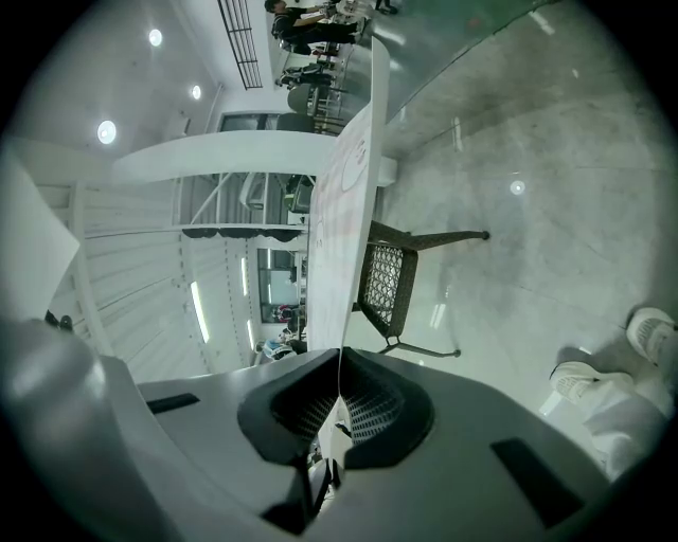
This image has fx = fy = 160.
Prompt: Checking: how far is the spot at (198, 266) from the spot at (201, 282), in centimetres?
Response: roughly 41.8 cm

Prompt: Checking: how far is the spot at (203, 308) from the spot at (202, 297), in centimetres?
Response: roughly 27.0 cm

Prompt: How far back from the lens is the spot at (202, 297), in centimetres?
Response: 322.9 cm or so.

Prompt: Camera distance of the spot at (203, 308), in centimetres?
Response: Depth: 323.6 cm.

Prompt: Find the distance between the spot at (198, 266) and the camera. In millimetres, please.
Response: 3049 mm.

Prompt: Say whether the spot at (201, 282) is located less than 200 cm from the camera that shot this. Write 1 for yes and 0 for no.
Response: 0

